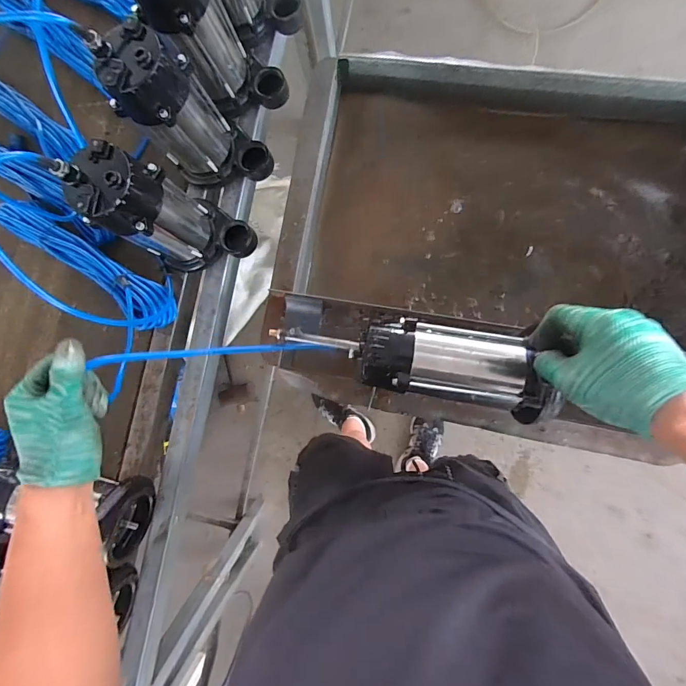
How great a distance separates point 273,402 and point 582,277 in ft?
3.495

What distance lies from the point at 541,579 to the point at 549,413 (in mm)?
179

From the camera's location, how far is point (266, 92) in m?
0.608

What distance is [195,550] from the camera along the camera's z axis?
134.6 centimetres

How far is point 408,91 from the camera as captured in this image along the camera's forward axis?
69.7cm

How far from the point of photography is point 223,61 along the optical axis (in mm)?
540

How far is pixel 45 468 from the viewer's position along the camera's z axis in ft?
1.112

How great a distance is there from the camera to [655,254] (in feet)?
2.241

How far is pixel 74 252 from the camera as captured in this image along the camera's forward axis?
1.980 ft

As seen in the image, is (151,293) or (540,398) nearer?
(540,398)

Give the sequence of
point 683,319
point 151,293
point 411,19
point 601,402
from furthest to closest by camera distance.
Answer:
point 411,19 > point 683,319 > point 151,293 > point 601,402

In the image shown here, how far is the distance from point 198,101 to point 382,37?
52.24 inches

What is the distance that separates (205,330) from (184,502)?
0.954ft

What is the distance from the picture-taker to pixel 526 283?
2.266 ft

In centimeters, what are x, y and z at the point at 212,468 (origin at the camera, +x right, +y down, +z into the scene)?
(-46.0, 43.1, 132.8)

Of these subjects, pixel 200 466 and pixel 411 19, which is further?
pixel 411 19

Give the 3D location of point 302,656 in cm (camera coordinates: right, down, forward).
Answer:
(-2.8, 20.4, 26.2)

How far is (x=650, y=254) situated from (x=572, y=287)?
0.161 m

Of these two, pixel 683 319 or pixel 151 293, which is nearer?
pixel 151 293

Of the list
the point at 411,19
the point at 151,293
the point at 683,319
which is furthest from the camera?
the point at 411,19

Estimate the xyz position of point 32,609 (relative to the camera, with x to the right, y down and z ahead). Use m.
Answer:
(-0.251, 0.213, 0.308)

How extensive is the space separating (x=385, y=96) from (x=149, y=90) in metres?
0.465

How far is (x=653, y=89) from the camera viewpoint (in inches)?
23.79
